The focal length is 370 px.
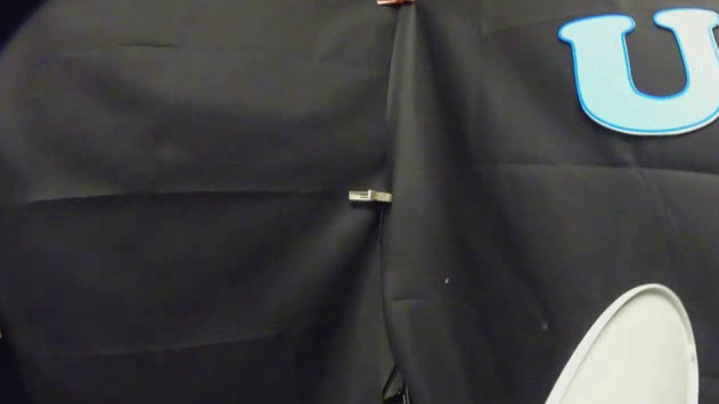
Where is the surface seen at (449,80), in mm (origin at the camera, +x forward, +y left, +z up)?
(928, -210, 377)

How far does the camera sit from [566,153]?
0.64 metres

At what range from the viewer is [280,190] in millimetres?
895

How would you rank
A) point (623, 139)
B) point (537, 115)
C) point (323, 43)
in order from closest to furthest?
point (623, 139) < point (537, 115) < point (323, 43)

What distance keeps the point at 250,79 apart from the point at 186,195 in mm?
338

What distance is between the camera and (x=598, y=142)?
1.908 feet

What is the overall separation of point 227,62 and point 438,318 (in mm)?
933

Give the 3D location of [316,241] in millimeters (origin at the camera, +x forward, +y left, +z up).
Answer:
(940, 111, -110)

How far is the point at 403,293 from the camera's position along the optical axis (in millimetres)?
949

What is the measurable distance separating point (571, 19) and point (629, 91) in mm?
254

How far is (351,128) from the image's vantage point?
978 mm

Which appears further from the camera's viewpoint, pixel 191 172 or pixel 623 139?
pixel 191 172

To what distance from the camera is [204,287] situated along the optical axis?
80.9 cm

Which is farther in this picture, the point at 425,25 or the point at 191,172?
the point at 425,25

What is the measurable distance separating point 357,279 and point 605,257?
64.3 cm

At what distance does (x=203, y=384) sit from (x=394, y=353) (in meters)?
0.55

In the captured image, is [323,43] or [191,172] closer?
[191,172]

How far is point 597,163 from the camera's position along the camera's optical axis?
0.58 m

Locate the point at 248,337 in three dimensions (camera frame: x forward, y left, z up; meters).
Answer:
(0.855, 0.297, -0.360)

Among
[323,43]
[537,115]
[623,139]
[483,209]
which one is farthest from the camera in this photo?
[323,43]

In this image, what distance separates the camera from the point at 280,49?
88.6cm

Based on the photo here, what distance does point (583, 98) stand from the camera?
612mm

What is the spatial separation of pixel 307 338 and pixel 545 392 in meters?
0.62
